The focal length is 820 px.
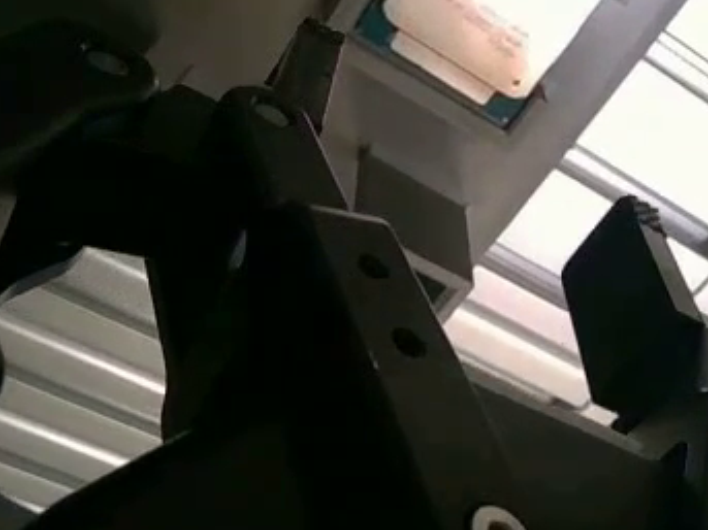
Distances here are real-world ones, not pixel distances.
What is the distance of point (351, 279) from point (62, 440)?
0.244m

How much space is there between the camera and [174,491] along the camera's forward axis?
0.069 metres

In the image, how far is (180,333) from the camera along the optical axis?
0.340 feet

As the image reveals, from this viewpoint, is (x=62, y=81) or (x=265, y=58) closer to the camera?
(x=62, y=81)

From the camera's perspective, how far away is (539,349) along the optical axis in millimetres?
270

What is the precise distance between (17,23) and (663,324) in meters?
0.169

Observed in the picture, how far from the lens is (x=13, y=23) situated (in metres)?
0.206

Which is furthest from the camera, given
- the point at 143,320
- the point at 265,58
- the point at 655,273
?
the point at 143,320

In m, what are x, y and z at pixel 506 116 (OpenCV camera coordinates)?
(0.039, -0.038, 0.202)

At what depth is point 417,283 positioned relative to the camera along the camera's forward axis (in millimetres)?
88

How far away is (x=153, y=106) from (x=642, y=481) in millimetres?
75

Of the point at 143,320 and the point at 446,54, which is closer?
the point at 446,54

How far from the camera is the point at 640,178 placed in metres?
0.230

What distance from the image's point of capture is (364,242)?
0.090m

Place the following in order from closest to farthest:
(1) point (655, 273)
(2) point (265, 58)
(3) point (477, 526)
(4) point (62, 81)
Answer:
1. (3) point (477, 526)
2. (4) point (62, 81)
3. (1) point (655, 273)
4. (2) point (265, 58)

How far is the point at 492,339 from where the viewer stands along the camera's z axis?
0.267 m

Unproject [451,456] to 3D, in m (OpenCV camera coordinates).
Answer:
(0.008, 0.016, 0.069)

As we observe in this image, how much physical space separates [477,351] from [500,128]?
0.296 feet

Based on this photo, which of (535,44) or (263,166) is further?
(535,44)

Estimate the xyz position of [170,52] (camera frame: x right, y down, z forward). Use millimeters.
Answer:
(-46, -54, 208)

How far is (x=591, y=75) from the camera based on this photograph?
0.204 meters

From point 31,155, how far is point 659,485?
0.075 m
